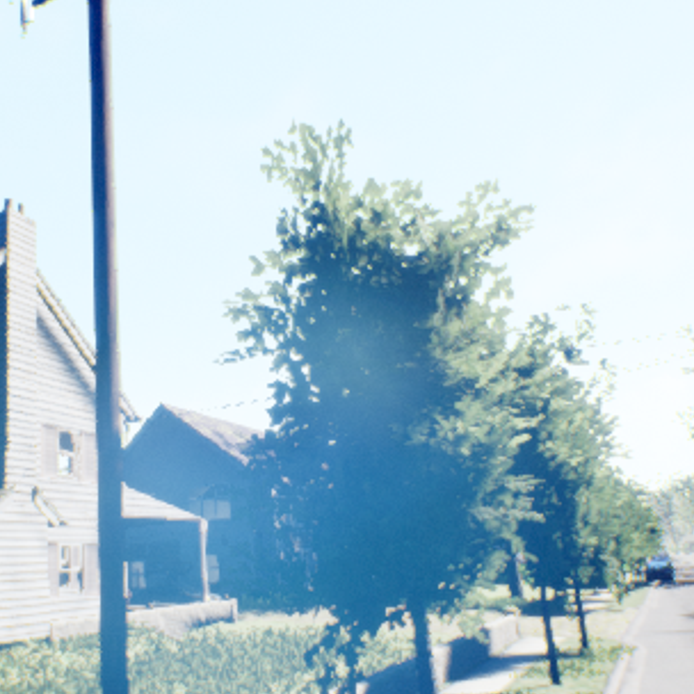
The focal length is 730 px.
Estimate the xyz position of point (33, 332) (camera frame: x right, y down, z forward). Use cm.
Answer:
(-926, -39, 2065)

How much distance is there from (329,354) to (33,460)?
15658mm

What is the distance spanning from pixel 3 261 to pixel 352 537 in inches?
673

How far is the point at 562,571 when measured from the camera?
14844 millimetres

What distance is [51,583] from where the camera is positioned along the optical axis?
1982cm

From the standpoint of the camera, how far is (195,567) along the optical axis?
3868 centimetres

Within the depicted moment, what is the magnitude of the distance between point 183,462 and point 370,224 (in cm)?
3424

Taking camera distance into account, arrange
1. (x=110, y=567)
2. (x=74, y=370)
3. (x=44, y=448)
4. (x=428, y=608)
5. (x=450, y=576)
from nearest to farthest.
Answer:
(x=110, y=567) < (x=450, y=576) < (x=428, y=608) < (x=44, y=448) < (x=74, y=370)

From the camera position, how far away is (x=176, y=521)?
1100 inches

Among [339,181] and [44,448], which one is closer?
[339,181]

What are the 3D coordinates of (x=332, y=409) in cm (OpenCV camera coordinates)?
(-19, 71, 792)

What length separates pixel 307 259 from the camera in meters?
8.75

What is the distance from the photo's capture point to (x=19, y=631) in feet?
58.2

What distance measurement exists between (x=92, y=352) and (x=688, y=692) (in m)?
18.4

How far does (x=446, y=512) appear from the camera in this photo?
6999mm

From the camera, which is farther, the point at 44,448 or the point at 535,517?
the point at 44,448

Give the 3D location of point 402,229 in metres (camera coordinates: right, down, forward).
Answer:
(0.59, -1.30, 8.59)

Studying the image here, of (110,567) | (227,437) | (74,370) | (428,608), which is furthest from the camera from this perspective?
(227,437)

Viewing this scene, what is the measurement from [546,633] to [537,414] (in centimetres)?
908

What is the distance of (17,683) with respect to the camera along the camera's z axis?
51.3 feet

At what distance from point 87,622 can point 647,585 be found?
4319 centimetres

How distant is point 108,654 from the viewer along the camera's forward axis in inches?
223

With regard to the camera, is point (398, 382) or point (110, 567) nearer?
point (110, 567)
